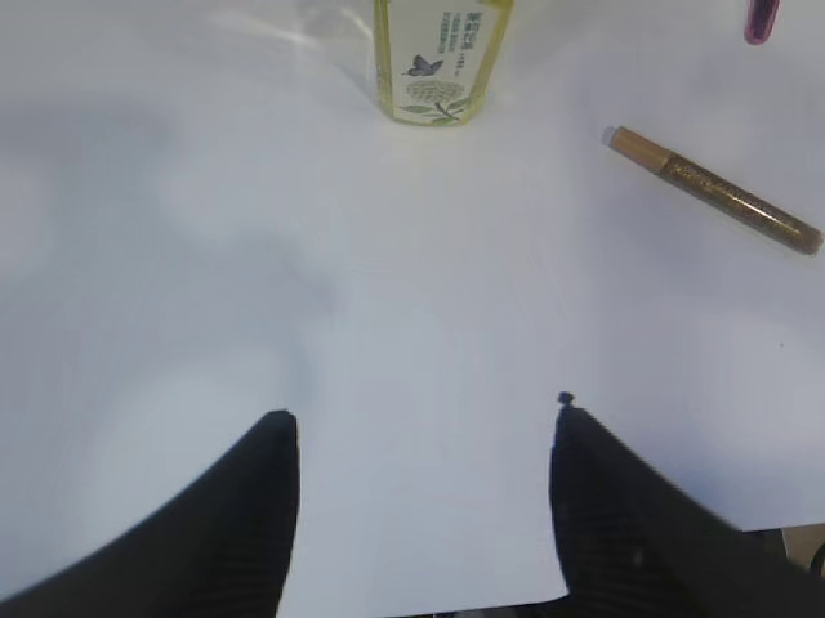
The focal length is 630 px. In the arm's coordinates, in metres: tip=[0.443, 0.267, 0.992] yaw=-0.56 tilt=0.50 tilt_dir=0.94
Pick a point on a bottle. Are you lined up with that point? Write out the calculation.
Bottle: pixel (438, 53)
Spot straight below the gripper: (401, 401)
Offset right in the picture: about 0.013 m
Offset up in the picture: about 0.157 m
Picture right, in the arm's axes = (cos(yaw), sin(yaw)) = (cos(-0.56), sin(-0.56)) = (0.847, -0.531)
Picture up, in the arm's axes = (-sin(yaw), cos(yaw)) = (0.531, 0.847)
Move = offset right * picture right + offset up * picture up = 0.013 * (0.847, -0.531) + 0.157 * (0.531, 0.847) = (0.094, 0.126) m
Target = tip + move = (0.443, 0.267) + (0.094, 0.126) = (0.537, 0.393) m
Length of the move = sqrt(0.094^2 + 0.126^2) = 0.157 m
Lined up (within 0.02 m)? 0.157 >= 0.02, so no
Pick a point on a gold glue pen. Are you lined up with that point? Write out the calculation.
Gold glue pen: pixel (716, 192)
Spot straight below the gripper: (401, 401)
Offset right in the picture: about 0.174 m
Offset up in the picture: about 0.117 m
Picture right, in the arm's axes = (cos(yaw), sin(yaw)) = (cos(-0.56), sin(-0.56)) = (0.847, -0.531)
Picture up, in the arm's axes = (-sin(yaw), cos(yaw)) = (0.531, 0.847)
Move = offset right * picture right + offset up * picture up = 0.174 * (0.847, -0.531) + 0.117 * (0.531, 0.847) = (0.210, 0.007) m
Target = tip + move = (0.443, 0.267) + (0.210, 0.007) = (0.653, 0.274) m
Length of the move = sqrt(0.210^2 + 0.007^2) = 0.210 m
Lined up (within 0.02 m)? 0.210 >= 0.02, so no
